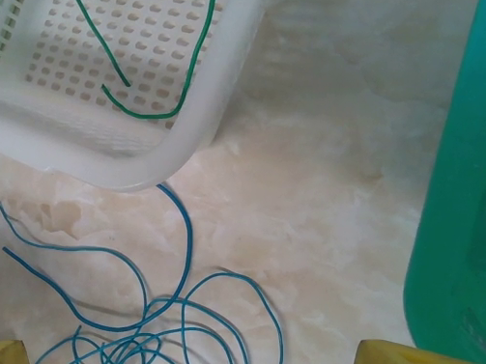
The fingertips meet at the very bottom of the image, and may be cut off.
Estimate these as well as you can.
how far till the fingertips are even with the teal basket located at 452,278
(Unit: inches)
Roughly 0.8 inches.

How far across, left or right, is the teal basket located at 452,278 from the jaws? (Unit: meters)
Something like 0.076 meters to the right.

